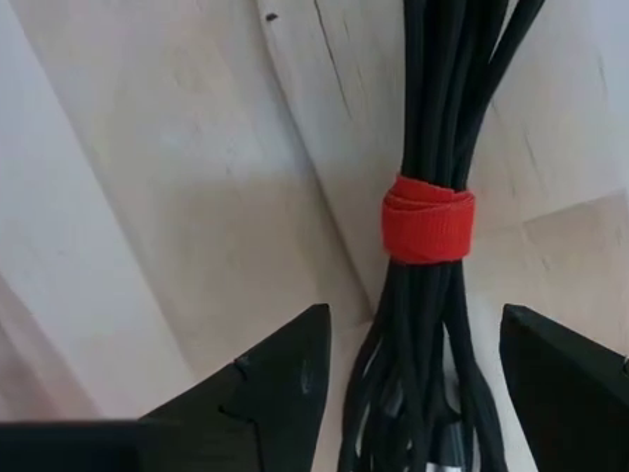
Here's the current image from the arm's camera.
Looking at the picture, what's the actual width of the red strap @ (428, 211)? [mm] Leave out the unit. 21
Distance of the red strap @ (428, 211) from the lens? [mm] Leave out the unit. 99
